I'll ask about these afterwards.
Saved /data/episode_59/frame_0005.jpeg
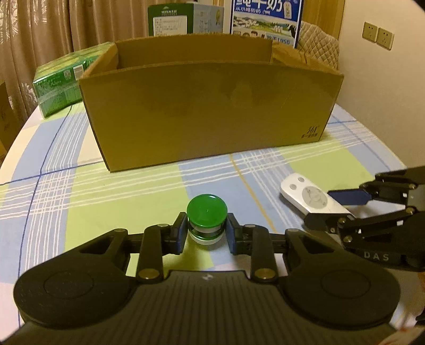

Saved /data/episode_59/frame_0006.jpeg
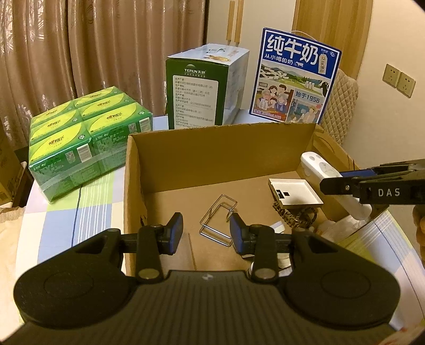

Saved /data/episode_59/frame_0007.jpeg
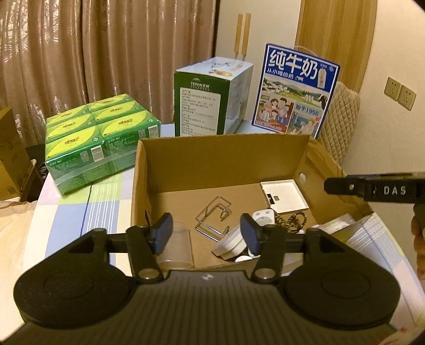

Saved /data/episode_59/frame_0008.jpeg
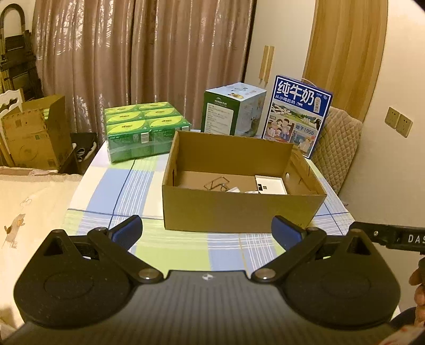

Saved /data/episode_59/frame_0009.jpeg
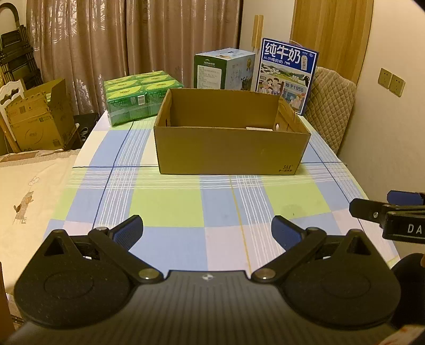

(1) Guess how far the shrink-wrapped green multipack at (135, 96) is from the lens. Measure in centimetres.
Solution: 57.0
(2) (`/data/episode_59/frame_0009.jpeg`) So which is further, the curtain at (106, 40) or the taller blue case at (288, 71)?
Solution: curtain
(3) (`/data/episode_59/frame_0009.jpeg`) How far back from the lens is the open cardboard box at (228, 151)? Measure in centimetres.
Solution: 41.3
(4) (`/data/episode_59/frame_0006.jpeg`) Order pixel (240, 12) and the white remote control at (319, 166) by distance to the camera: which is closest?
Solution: white remote control at (319, 166)
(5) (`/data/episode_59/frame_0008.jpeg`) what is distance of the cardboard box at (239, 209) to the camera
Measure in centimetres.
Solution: 36.9
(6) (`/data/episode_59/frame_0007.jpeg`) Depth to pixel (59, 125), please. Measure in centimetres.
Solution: 38.3
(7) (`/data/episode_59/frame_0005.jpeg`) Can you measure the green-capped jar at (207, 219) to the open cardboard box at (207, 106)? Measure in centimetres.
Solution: 12.3
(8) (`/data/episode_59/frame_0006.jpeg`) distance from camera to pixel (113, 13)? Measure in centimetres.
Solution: 83.2
